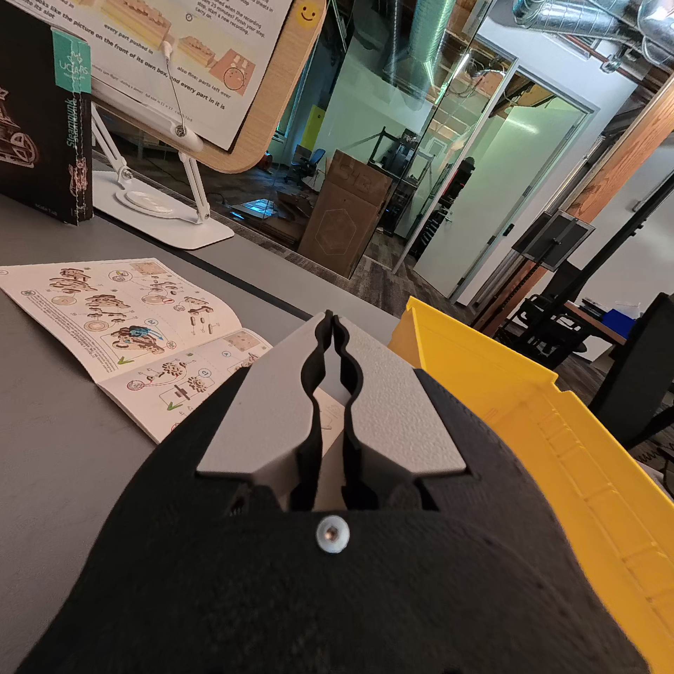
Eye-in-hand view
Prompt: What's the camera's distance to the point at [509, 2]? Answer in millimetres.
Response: 2560mm

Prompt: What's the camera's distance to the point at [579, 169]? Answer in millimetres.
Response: 3490mm

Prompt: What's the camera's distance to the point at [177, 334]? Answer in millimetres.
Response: 254mm

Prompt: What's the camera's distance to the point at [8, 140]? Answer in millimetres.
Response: 281mm

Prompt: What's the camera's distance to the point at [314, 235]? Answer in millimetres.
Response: 2714mm

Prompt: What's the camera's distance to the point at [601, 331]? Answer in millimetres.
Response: 1728mm

